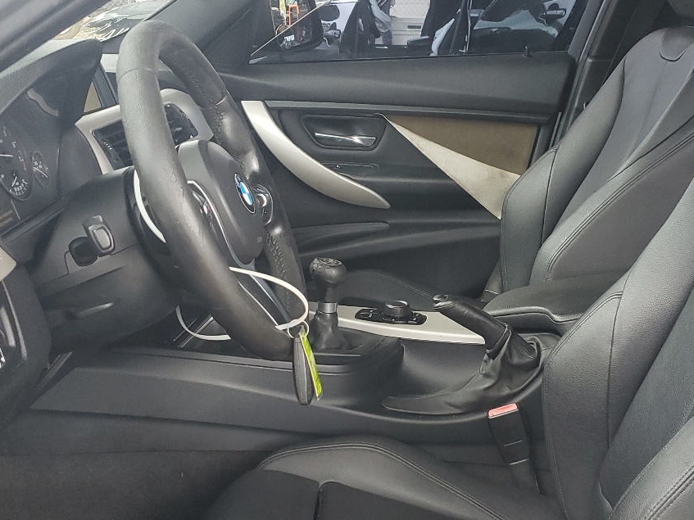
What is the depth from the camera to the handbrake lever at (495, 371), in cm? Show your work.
Edge pixels: (470, 300), (413, 413)
Physical size across the view ~ 18.0 cm
Size in the image = sqrt((470 - 413)**2 + (413 - 300)**2) = 127 px
Focal length ~ 980 px
Depth = focal length * physical size / size in the image = 980 * 18.0 / 127 = 138.9 cm
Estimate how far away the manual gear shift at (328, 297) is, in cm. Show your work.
Edge pixels: (327, 257), (329, 352)
Physical size across the view ~ 13.7 cm
Size in the image = sqrt((329 - 327)**2 + (352 - 257)**2) = 95 px
Depth = focal length * physical size / size in the image = 980 * 13.7 / 95 = 141.3 cm
